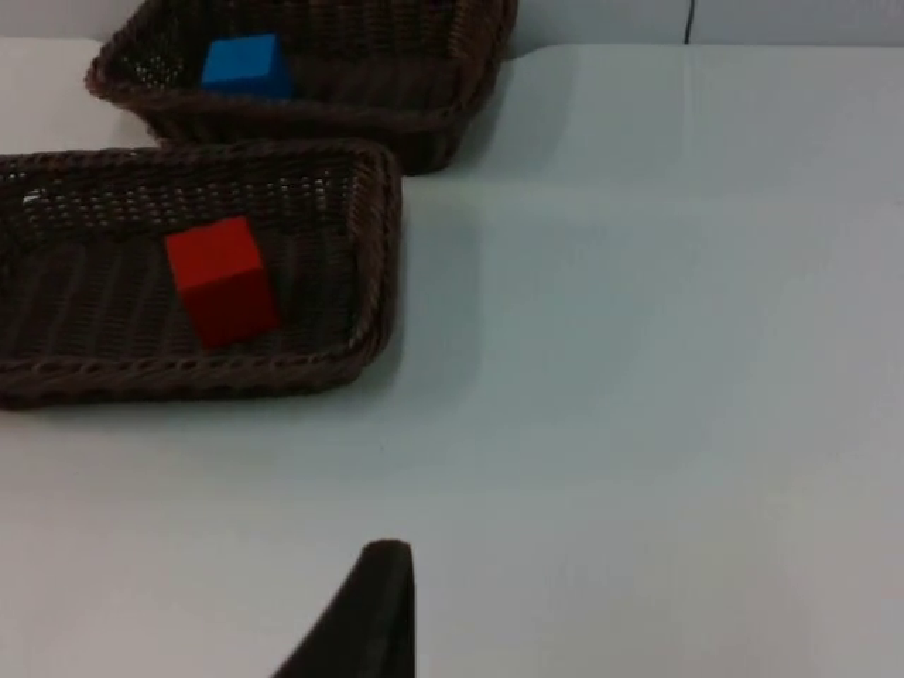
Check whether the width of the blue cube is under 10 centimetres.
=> Yes
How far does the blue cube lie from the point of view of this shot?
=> 61.4 centimetres
